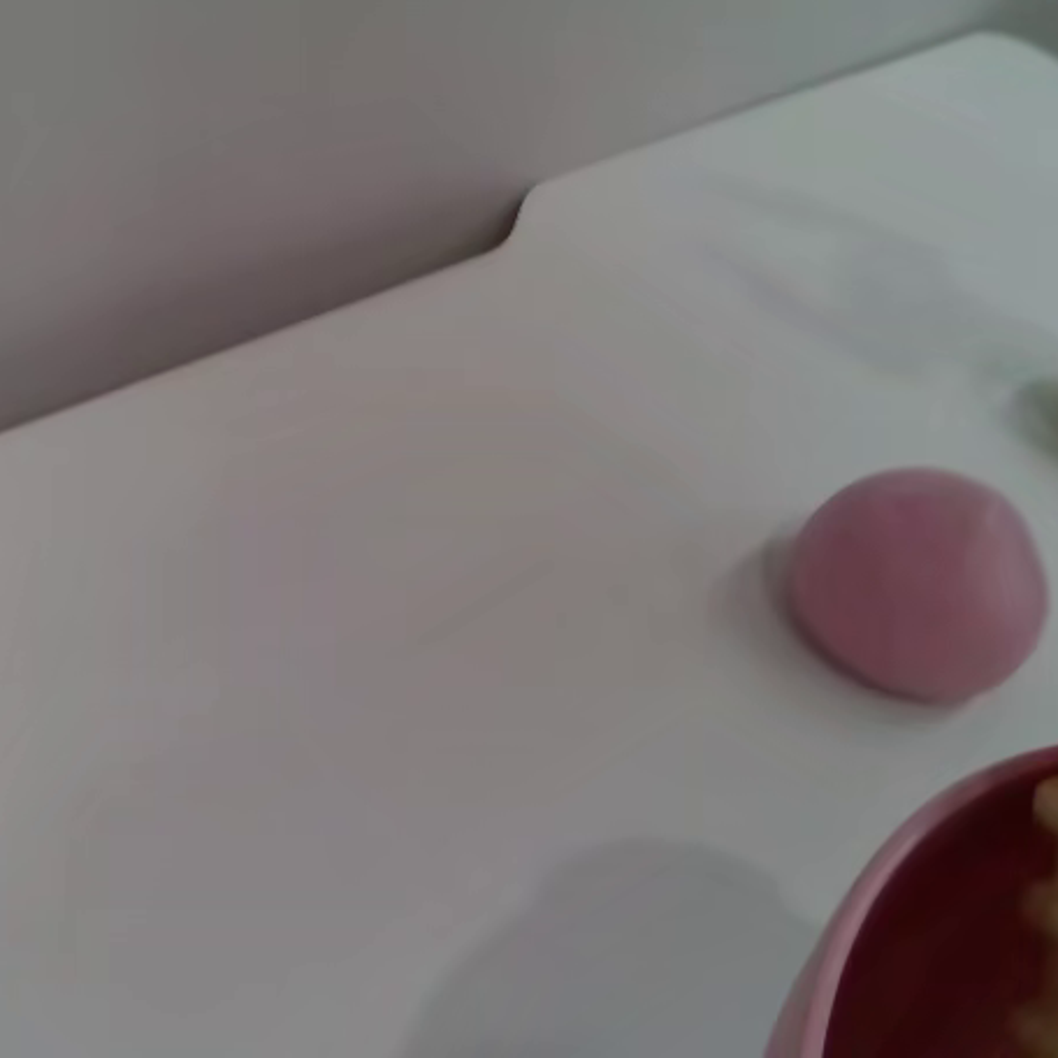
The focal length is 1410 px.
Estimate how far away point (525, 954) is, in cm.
29.3
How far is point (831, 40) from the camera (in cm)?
62.9
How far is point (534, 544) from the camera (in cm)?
38.4
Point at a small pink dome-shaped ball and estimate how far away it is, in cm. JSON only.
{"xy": [919, 576], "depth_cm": 35.4}
